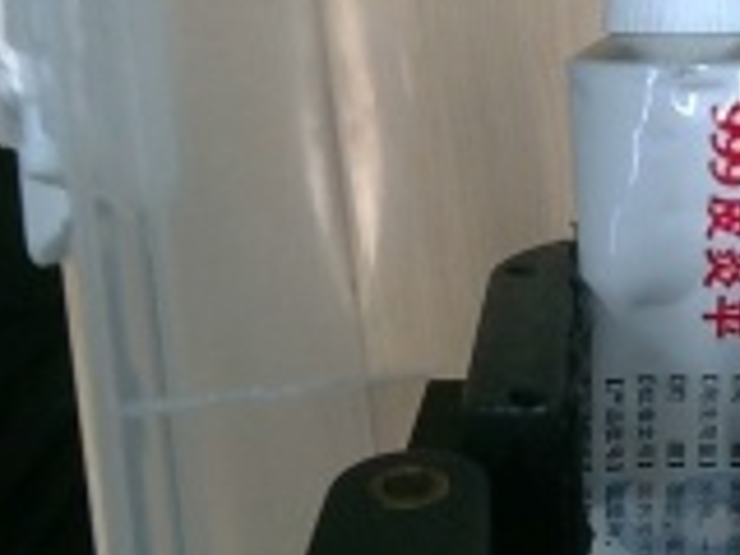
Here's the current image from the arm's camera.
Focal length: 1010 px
- point (43,43) vs the small white ointment tube near (682,335) nearer: The small white ointment tube near (682,335)
- camera-to-point (617,80) distance: 8.4 cm
- closest between point (233,349) and point (520,418): Point (520,418)
